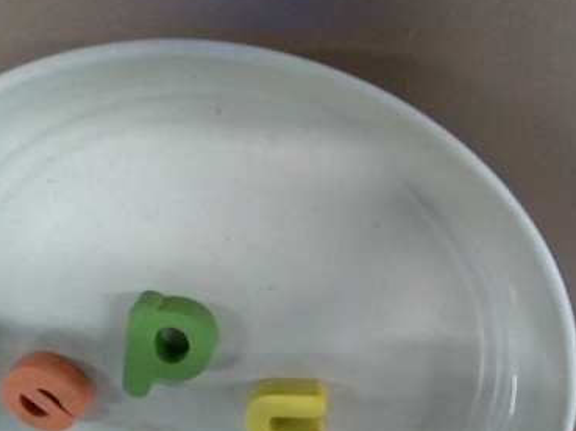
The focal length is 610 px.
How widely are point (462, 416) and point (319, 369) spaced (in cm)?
4.6

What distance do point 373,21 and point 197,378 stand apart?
11.3cm

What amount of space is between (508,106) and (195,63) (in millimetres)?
77

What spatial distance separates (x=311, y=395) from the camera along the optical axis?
0.571ft

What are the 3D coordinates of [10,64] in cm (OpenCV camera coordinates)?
(-7.0, -3.7, 15.9)

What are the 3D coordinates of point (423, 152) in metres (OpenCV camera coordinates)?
(0.031, -0.014, 0.138)

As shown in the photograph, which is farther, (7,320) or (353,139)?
(7,320)

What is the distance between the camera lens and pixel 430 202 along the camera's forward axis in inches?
5.93

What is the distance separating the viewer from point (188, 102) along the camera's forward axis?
5.85 inches

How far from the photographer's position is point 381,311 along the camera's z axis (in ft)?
0.56

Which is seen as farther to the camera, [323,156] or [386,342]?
[386,342]

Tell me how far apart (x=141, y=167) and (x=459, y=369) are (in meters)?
0.11

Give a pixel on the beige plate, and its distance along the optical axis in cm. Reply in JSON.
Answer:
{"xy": [544, 309], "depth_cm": 14.7}

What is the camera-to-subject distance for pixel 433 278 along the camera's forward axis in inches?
6.43

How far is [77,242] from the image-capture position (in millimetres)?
169

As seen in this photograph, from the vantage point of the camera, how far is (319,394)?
0.573ft

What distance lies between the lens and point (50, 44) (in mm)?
156
